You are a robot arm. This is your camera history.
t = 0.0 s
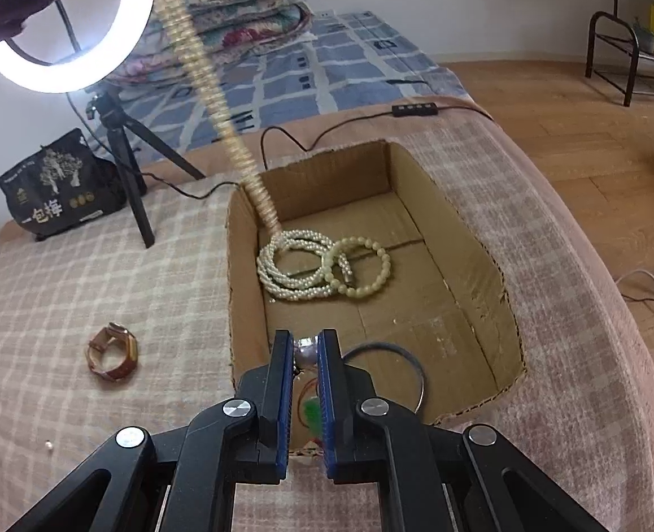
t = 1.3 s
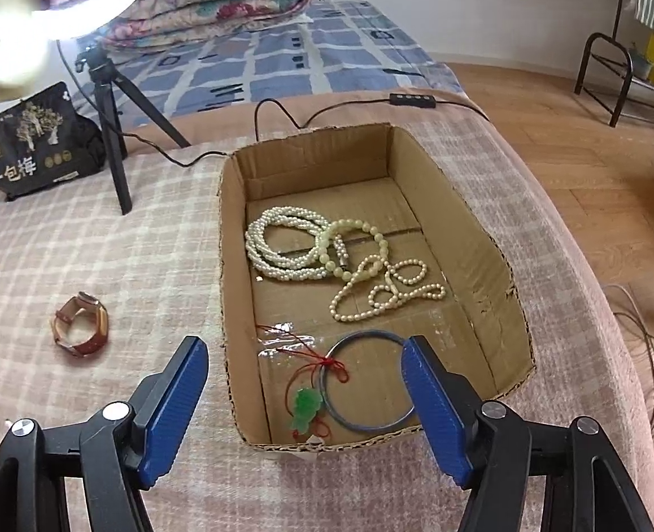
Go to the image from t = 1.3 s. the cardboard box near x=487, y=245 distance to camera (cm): 21.7
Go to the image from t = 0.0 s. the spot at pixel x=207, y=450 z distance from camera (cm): 6.1
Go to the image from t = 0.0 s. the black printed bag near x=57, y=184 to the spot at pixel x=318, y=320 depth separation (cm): 13.6
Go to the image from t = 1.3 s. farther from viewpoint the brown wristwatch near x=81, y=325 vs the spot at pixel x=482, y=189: spot at pixel x=482, y=189
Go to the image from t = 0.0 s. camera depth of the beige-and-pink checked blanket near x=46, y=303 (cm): 36.0
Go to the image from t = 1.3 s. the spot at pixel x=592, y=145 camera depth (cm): 96.9
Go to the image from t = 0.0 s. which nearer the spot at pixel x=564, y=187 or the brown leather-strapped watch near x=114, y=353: brown leather-strapped watch near x=114, y=353
